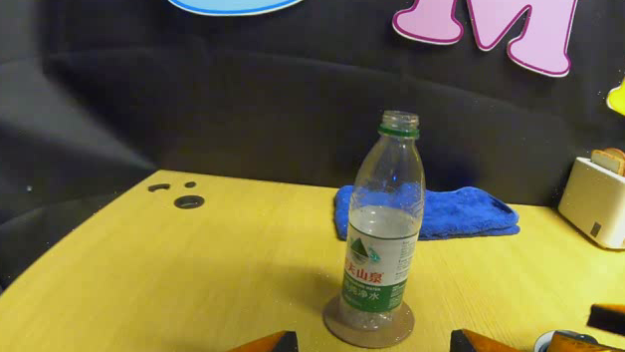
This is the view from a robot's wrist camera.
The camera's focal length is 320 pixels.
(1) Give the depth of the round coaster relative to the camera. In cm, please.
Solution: 27.1 centimeters
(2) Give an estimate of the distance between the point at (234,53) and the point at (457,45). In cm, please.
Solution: 37.2 centimeters
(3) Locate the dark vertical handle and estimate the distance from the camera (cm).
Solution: I can't find the dark vertical handle in this picture.
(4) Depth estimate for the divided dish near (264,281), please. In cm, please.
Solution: I can't find the divided dish in this picture.
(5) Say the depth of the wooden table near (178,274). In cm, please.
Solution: 34.9 centimeters
